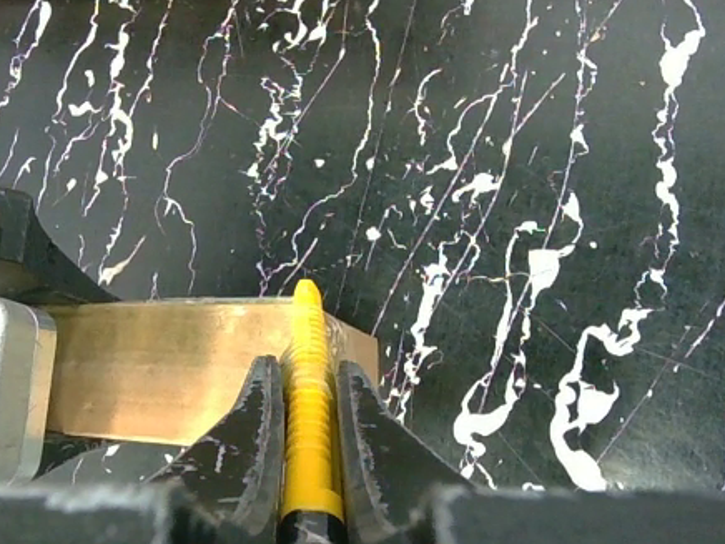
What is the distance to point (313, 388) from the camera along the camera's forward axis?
0.127m

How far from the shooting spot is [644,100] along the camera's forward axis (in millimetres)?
297

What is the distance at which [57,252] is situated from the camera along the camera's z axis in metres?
0.231

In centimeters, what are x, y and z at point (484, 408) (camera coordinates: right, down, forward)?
(5.3, 6.0, 28.5)

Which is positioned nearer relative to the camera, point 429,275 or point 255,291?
point 429,275

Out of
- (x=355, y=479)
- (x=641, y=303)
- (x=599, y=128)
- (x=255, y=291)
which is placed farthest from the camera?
(x=255, y=291)

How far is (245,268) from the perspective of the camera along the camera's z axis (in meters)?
0.332

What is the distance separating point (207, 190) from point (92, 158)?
0.082m

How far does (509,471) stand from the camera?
0.908 ft

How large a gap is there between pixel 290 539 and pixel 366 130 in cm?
26.4

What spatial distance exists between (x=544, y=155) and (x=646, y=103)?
0.048 metres

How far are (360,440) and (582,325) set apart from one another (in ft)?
0.684

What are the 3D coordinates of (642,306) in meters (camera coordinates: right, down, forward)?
(0.117, 0.015, 0.278)

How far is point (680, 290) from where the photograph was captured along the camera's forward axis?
0.903 feet

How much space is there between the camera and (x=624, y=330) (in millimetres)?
278

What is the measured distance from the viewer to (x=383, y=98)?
33.2 cm

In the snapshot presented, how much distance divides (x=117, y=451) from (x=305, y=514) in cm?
27.0

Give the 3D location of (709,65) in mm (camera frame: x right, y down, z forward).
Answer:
(150, -89, 292)

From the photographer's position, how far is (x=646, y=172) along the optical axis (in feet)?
0.950

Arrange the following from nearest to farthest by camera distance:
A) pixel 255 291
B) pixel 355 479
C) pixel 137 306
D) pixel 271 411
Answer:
pixel 355 479 → pixel 271 411 → pixel 137 306 → pixel 255 291

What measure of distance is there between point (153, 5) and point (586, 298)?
0.298 m

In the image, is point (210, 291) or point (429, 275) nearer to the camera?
point (429, 275)

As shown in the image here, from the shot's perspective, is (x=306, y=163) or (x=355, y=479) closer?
(x=355, y=479)
